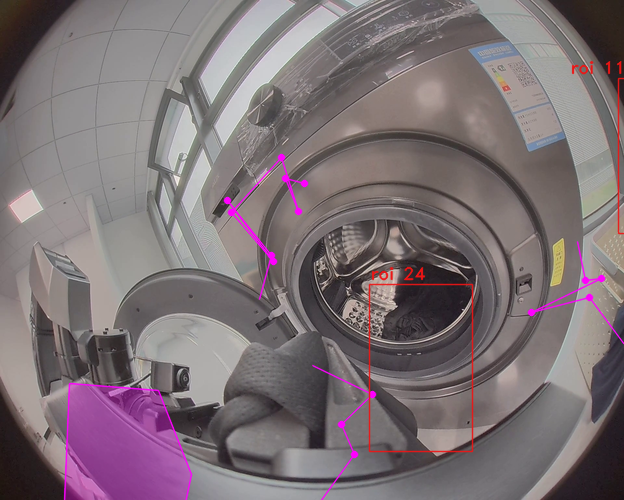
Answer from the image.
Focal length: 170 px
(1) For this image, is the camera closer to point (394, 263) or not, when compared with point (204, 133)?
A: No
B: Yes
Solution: B
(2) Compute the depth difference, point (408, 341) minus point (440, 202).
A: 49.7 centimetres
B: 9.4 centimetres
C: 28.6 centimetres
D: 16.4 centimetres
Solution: D
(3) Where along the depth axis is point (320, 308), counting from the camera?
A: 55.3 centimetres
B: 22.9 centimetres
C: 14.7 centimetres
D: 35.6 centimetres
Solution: D
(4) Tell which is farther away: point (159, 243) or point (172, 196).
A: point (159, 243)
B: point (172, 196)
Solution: A
